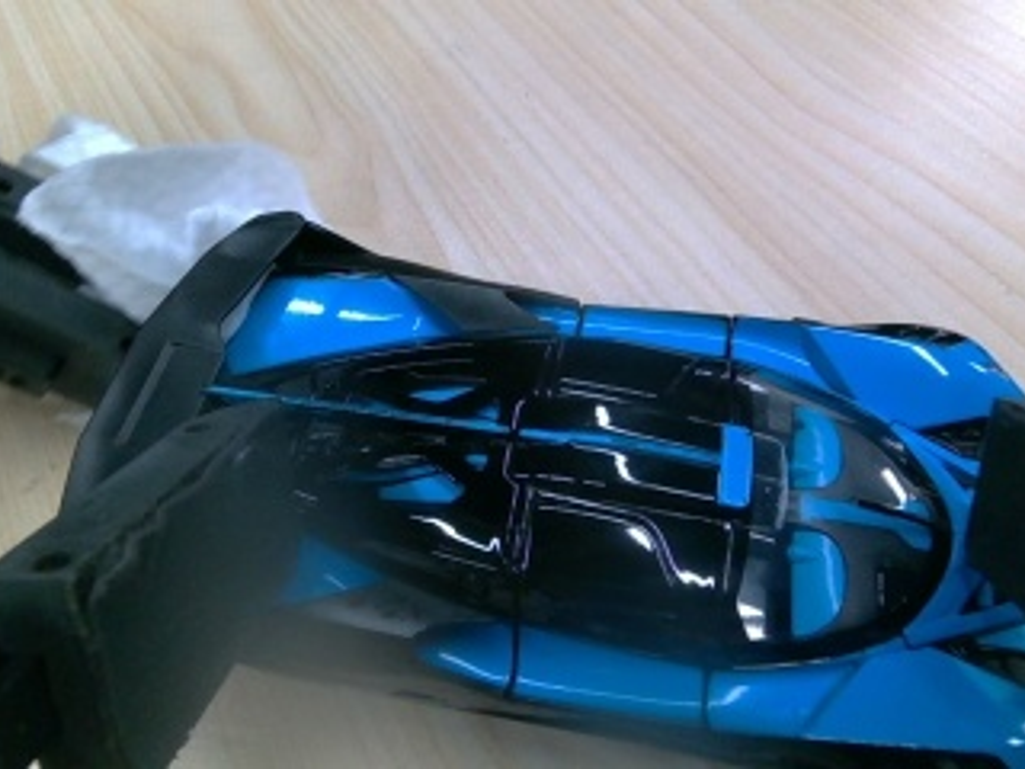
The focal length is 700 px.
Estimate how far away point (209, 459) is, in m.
0.066
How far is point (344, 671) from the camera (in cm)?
9.2
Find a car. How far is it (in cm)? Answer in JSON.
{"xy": [610, 517], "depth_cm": 8.8}
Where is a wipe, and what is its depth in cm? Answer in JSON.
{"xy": [145, 209], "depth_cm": 10.7}
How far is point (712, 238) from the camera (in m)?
0.154
